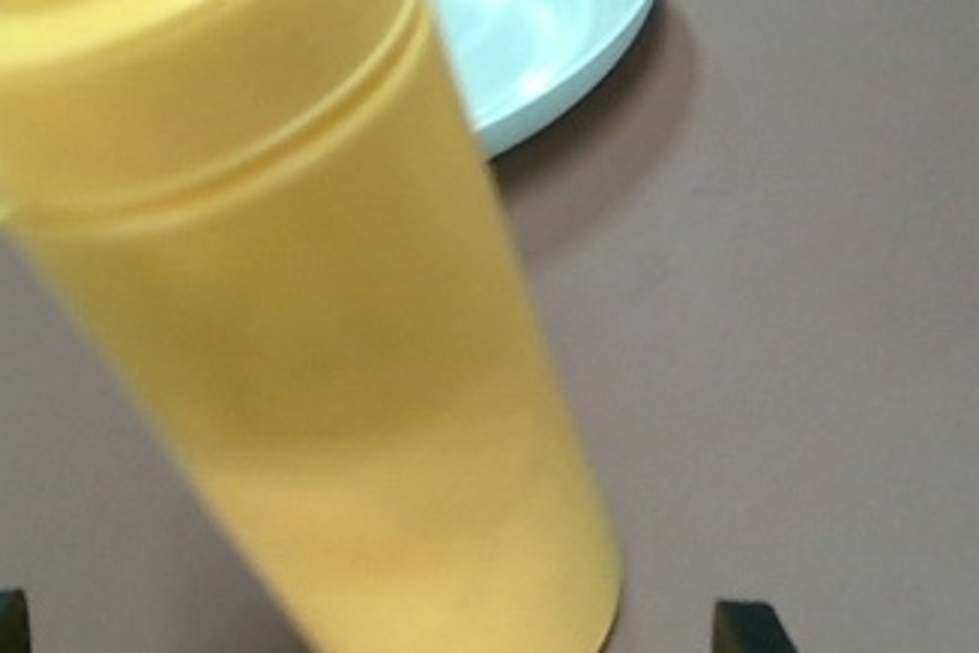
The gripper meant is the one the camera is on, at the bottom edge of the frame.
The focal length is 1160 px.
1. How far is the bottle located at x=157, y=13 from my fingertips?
about 9.5cm
